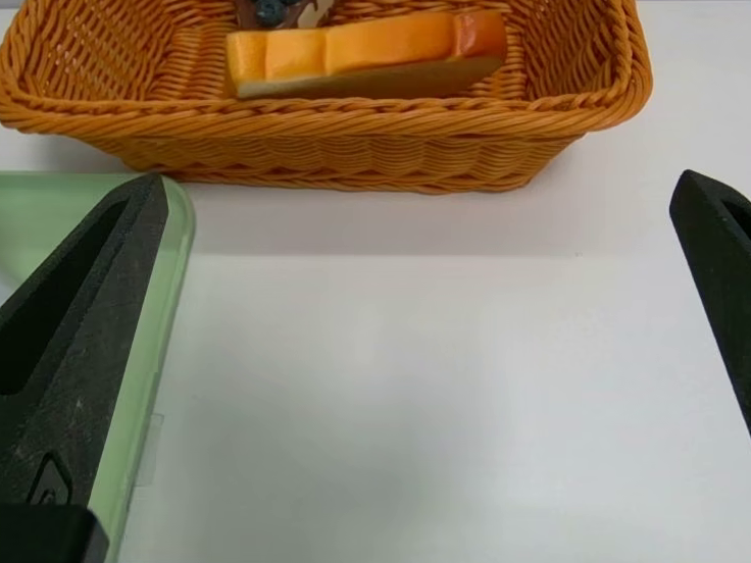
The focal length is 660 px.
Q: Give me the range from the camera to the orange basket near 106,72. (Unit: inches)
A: Approx. 14.5in.
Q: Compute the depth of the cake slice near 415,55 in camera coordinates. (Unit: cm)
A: Approx. 28.1cm.
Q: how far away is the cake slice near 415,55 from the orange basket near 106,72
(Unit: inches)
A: Approx. 7.4in.
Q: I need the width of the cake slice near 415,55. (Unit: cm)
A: Approx. 3.1cm.
